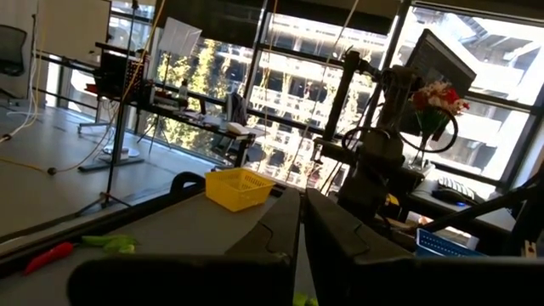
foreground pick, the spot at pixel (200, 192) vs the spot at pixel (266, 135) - the spot at pixel (200, 192)
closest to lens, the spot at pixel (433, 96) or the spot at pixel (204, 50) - the spot at pixel (433, 96)
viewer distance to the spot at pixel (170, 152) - 12 ft
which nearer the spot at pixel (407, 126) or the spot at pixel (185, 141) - the spot at pixel (407, 126)
